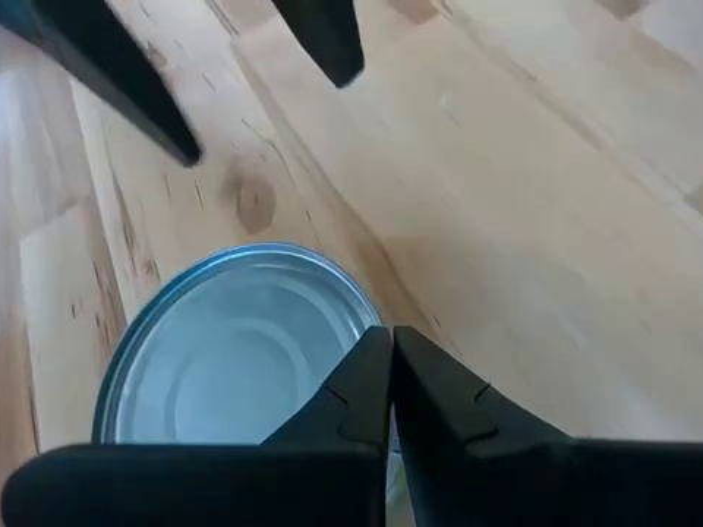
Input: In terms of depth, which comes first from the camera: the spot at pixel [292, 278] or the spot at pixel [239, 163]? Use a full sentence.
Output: Measured from the camera, the closer of the spot at pixel [292, 278] and the spot at pixel [239, 163] is the spot at pixel [292, 278].
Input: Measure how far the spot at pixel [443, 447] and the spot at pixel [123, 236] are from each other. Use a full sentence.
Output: The spot at pixel [443, 447] and the spot at pixel [123, 236] are 17.9 centimetres apart.
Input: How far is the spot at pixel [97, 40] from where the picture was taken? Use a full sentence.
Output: In this image, the depth of the spot at pixel [97, 40] is roughly 8.7 centimetres.
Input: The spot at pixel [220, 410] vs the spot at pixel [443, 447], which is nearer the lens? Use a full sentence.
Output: Between the spot at pixel [220, 410] and the spot at pixel [443, 447], the one that comes first in depth is the spot at pixel [443, 447].
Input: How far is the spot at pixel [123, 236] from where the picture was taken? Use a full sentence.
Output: From where the picture was taken, the spot at pixel [123, 236] is about 20.2 centimetres away.
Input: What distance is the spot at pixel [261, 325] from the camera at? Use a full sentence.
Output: In this image, the depth of the spot at pixel [261, 325] is roughly 13.8 centimetres.
